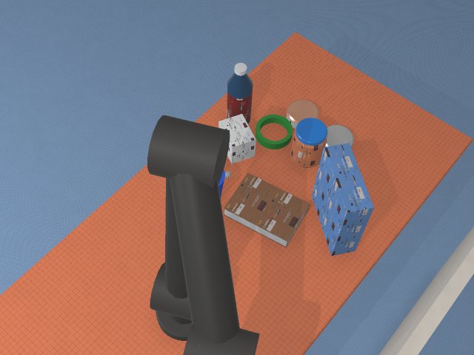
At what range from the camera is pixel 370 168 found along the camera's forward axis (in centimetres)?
157.6

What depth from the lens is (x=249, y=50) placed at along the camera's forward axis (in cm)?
277.0

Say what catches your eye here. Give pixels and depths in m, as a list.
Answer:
- bottle [239,93]: 1.517 m
- jar [309,142]: 1.477 m

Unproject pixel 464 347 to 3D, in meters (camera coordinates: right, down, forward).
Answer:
(0.775, 0.579, 2.071)

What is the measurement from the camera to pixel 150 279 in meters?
1.40

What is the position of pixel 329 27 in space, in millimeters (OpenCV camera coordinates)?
(433, -704, 2857)

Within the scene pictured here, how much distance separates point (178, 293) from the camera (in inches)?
47.21

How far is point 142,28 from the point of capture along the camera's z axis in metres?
2.83

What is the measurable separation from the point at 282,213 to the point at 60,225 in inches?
44.48

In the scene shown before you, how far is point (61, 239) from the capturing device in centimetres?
225.3

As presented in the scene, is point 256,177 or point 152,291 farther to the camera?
point 256,177

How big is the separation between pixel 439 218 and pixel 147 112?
125.6 cm

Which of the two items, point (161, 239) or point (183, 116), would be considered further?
point (183, 116)

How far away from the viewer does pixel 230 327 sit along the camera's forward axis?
97.8cm

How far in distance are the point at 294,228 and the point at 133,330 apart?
0.44 metres

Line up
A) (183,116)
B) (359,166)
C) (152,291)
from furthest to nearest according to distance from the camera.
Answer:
(183,116)
(359,166)
(152,291)

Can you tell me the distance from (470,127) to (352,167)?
146.0cm

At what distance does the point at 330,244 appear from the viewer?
1.43m
